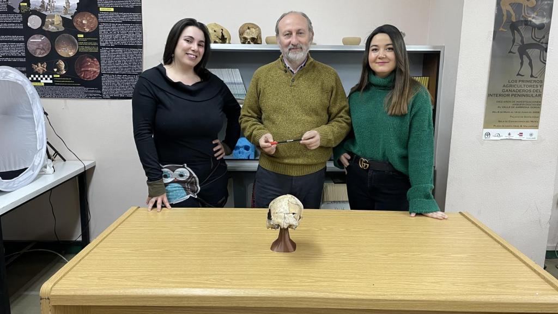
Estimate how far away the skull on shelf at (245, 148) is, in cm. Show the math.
Edges: (232, 151), (255, 151)
Actual span ~ 15.3 cm
Apparent span = 255 - 232 = 23 px
Focal length ~ 360 px
Depth = focal length * actual span / apparent span = 360 * 15.3 / 23 = 239.5 cm
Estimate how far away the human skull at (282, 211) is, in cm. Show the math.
Edges: (267, 212), (303, 212)
Actual span ~ 10.6 cm
Apparent span = 303 - 267 = 36 px
Depth = focal length * actual span / apparent span = 360 * 10.6 / 36 = 106.0 cm
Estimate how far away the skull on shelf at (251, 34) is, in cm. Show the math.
Edges: (238, 33), (261, 33)
Actual span ~ 14.6 cm
Apparent span = 261 - 238 = 23 px
Depth = focal length * actual span / apparent span = 360 * 14.6 / 23 = 228.5 cm
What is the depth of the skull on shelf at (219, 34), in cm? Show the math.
Edges: (206, 25), (230, 43)
Actual span ~ 18.8 cm
Apparent span = sqrt((230 - 206)**2 + (43 - 25)**2) = 30 px
Depth = focal length * actual span / apparent span = 360 * 18.8 / 30 = 225.6 cm
